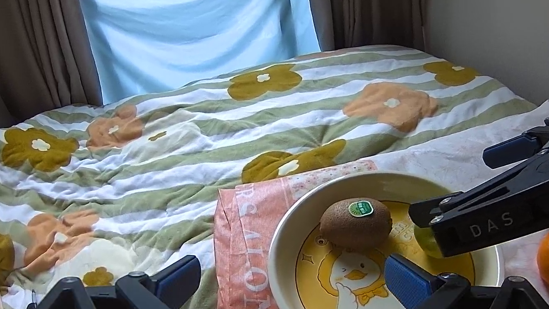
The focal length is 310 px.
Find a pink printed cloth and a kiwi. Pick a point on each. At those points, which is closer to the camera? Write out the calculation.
Pink printed cloth: at (249, 211), depth ≈ 32.5 cm
Kiwi: at (347, 225), depth ≈ 25.7 cm
Comparison: 25.7 < 32.5
Closer to the camera: kiwi
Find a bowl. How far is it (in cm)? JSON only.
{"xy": [327, 307], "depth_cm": 23.3}
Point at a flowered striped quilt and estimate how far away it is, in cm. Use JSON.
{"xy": [95, 194], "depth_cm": 73.3}
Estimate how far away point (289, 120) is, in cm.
84.1
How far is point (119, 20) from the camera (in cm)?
112.3
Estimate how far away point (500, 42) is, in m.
0.91
